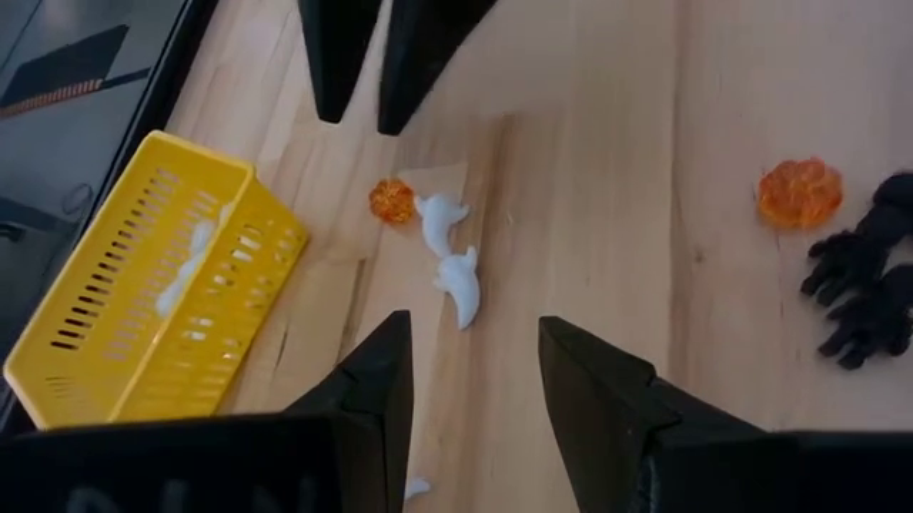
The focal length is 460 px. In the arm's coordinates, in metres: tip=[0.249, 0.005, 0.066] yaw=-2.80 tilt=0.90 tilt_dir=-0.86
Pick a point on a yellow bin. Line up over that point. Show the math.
Yellow bin: at (109, 364)
Going straight down, the gripper lands at: (570, 394)
Error right in the image ~ -0.262 m
Error up in the image ~ 0.034 m
Image right, in the arm's axes = (cos(yaw), sin(yaw)) = (cos(-2.80), sin(-2.80)) = (-0.942, -0.335)
Image up, in the arm's axes = (-sin(yaw), cos(yaw)) = (0.335, -0.942)
Move = error right * image right + error up * image up = -0.262 * (-0.942, -0.335) + 0.034 * (0.335, -0.942) = (0.258, 0.056) m
Target = tip + move = (0.249, 0.005) + (0.258, 0.056) = (0.507, 0.061) m
Length of the move = sqrt(0.258**2 + 0.056**2) = 0.264 m
Lined up before the move (within 0.02 m)? 0.264 >= 0.02, so no
